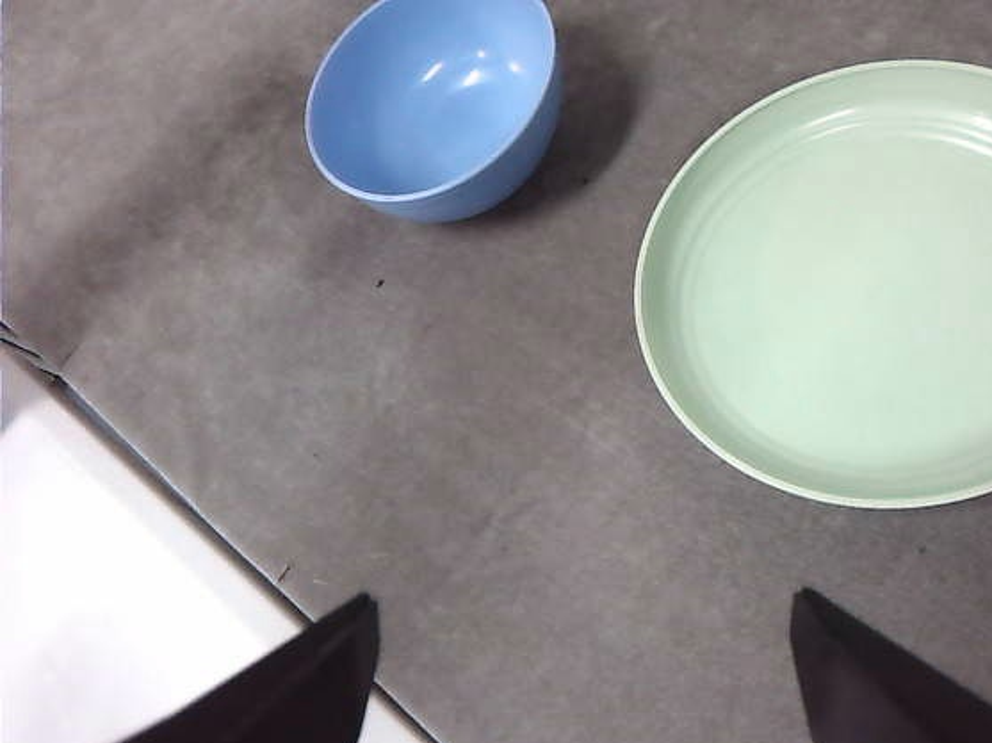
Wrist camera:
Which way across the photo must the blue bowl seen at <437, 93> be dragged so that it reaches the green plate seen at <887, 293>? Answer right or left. right
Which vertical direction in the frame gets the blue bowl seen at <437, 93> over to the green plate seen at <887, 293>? down
